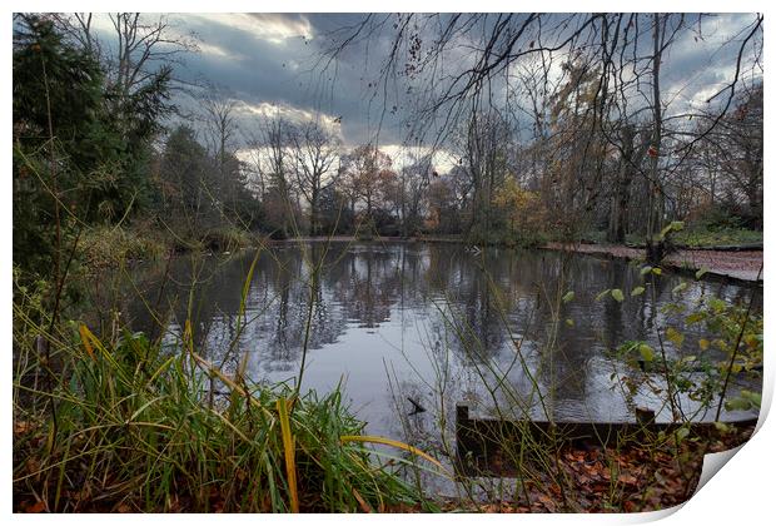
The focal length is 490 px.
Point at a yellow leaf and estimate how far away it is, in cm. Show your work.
Position in the image: (288, 452)
Endpoints: (282, 398), (296, 512)
Size in pixels = sqrt((296 - 282)^2 + (512 - 398)^2) = 115 px
Real size: about 35.0 cm
Depth = focal length * real size / size in pixels = 490 * 35.0 / 115 = 149.1 cm
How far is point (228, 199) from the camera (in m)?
2.04
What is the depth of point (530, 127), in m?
2.19
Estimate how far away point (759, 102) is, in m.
1.93
